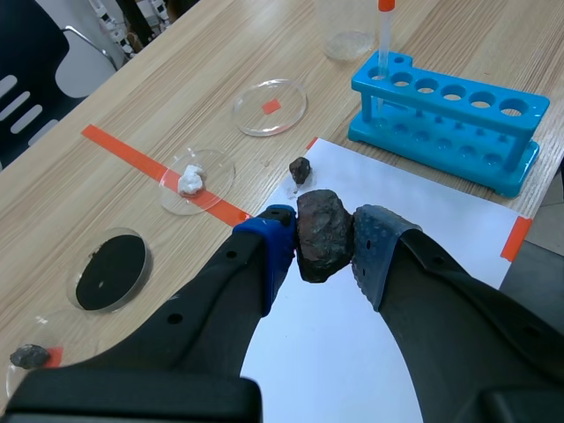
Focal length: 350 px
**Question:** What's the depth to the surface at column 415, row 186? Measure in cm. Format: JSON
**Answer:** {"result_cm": 31.6}

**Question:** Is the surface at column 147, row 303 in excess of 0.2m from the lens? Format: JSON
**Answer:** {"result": true}

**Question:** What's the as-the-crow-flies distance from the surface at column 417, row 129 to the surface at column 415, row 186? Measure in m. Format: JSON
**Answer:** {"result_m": 0.061}

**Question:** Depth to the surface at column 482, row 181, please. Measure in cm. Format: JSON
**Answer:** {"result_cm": 29.5}

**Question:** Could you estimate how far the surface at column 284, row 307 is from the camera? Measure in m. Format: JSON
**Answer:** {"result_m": 0.286}

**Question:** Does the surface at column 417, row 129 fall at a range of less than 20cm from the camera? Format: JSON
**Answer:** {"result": false}

